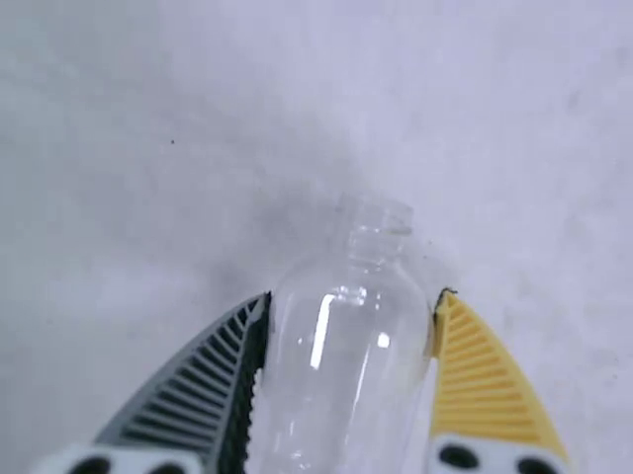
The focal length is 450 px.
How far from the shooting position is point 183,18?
0.396ft

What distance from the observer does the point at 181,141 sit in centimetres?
12.6

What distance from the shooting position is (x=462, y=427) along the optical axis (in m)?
0.08

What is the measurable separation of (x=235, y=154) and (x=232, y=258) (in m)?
0.03

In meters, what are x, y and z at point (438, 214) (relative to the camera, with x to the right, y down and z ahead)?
(0.035, -0.007, 0.129)

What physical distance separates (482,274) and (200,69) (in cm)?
9.9

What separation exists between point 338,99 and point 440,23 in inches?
1.32

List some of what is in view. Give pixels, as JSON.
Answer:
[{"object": "clear open-necked bottle", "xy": [340, 365]}, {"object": "uncapped clear bottle", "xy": [340, 346]}]

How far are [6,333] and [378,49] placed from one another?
0.14 m

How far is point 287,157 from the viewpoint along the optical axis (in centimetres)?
12.6

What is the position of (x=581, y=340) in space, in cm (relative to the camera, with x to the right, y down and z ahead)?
(8.0, 3.1, 13.6)

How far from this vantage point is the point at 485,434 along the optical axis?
0.267 ft

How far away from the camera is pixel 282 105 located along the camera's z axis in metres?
0.12

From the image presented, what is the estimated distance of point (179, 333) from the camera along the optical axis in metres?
0.14

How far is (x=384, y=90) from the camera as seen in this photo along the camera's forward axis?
12.3 cm
